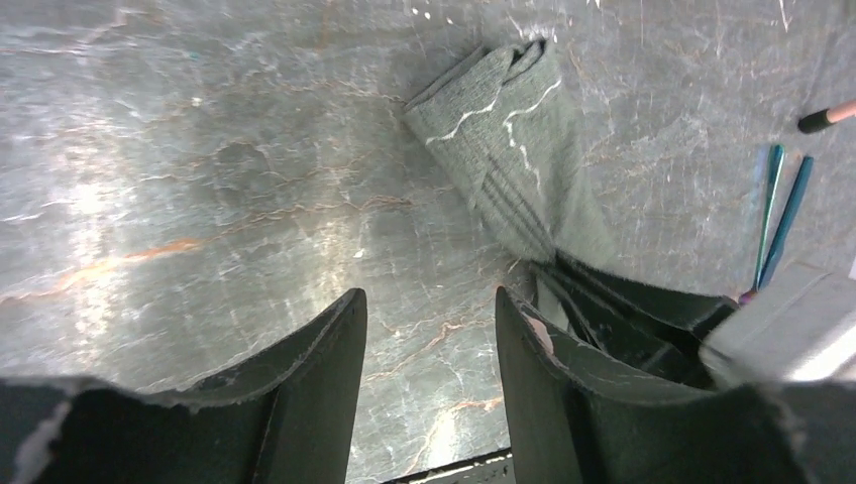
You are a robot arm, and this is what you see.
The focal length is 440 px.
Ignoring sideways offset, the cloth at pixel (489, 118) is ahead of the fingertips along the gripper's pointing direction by 12 cm.
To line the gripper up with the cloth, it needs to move 3 cm right.
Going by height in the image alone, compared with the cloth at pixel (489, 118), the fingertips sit lower.
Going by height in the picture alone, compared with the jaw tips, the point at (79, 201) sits higher.
